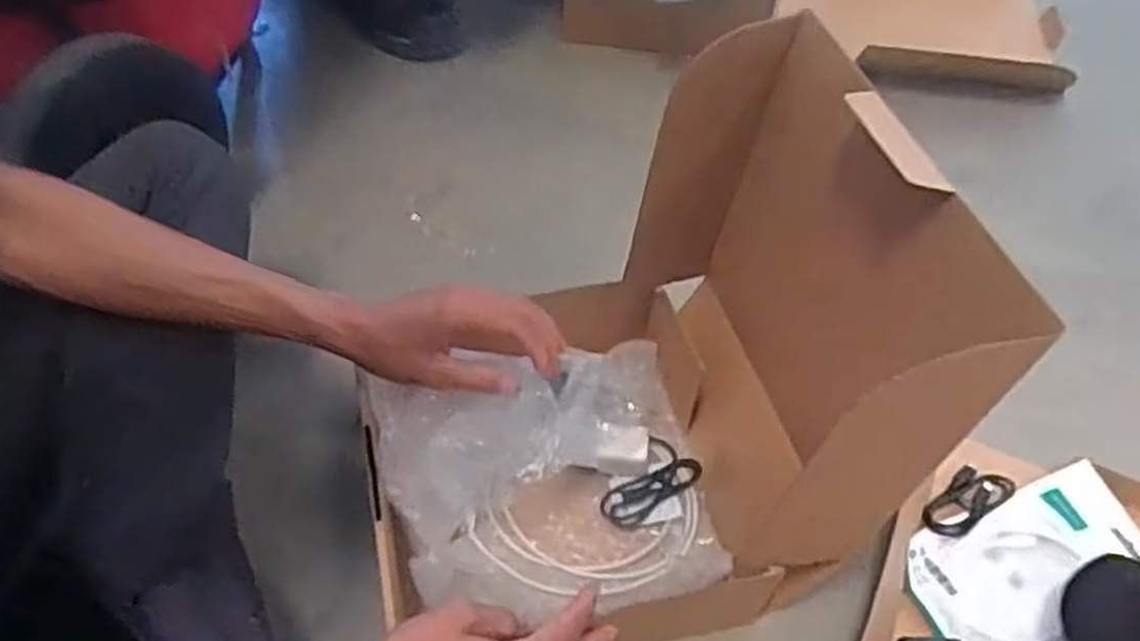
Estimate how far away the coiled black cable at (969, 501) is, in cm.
65.2
